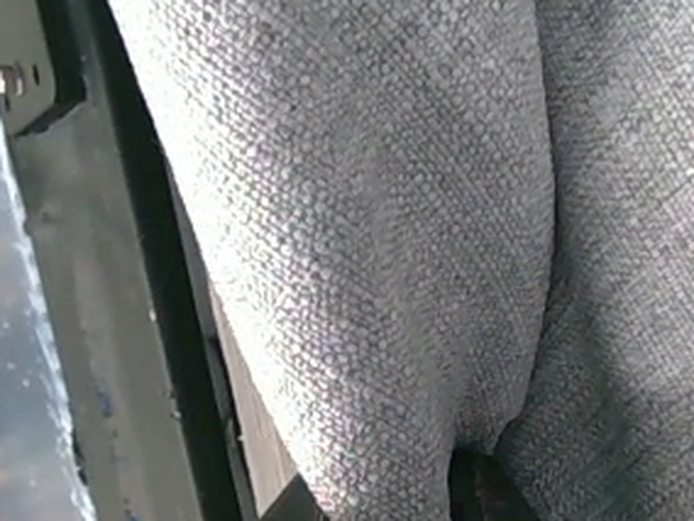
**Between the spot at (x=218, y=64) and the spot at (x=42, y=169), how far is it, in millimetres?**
238 millimetres

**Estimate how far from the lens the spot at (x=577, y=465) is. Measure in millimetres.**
131 millimetres

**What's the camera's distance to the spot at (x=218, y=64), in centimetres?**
10.1 centimetres

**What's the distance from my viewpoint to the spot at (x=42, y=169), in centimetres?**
32.4 centimetres

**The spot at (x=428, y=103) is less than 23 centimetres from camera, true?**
Yep

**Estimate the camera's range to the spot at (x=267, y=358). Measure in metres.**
0.107 metres

